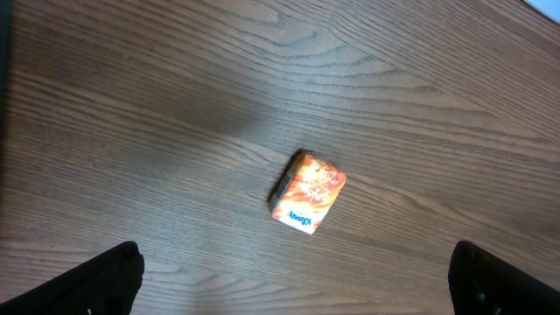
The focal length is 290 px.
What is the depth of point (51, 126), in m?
0.251
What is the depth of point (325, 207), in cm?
29.5
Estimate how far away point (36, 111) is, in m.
0.245
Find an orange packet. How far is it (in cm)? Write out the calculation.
Pixel: (304, 196)
Opposite edges: (287, 224), (324, 162)
Span in the image = sqrt((324 - 287)^2 + (224 - 162)^2) = 72 px
Actual span: about 7.5 cm
Distance from the camera = focal length * actual span / span in the image = 290 * 7.5 / 72 = 30.2 cm
